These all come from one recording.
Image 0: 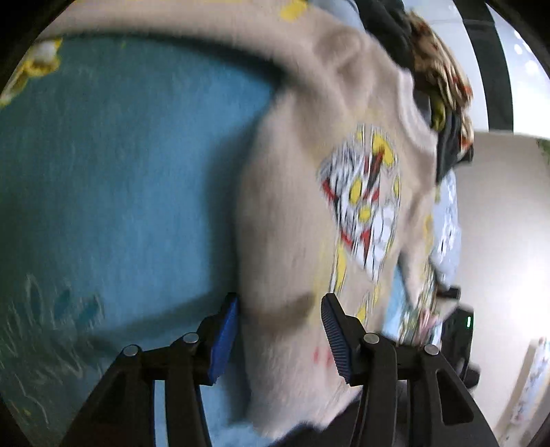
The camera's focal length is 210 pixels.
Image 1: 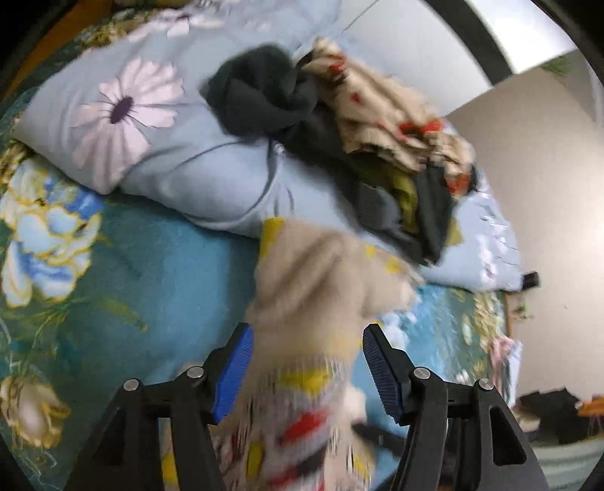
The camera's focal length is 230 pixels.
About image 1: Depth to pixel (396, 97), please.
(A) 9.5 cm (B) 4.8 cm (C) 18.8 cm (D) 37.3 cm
(C) 18.8 cm
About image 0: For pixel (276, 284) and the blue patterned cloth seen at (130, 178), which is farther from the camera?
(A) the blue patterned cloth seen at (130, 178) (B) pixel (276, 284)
(B) pixel (276, 284)
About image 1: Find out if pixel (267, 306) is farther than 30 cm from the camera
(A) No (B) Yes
(A) No
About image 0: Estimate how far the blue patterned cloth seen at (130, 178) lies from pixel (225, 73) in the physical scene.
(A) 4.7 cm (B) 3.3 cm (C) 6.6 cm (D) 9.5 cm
(D) 9.5 cm
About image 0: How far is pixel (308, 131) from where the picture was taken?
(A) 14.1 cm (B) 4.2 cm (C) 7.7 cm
(A) 14.1 cm
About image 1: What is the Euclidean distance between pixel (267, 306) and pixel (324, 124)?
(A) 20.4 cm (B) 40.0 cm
(A) 20.4 cm
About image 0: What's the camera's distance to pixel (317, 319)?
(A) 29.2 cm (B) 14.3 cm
(B) 14.3 cm
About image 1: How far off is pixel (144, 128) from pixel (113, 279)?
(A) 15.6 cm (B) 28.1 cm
(A) 15.6 cm
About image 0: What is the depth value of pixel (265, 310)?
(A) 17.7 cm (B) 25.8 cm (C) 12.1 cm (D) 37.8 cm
(C) 12.1 cm
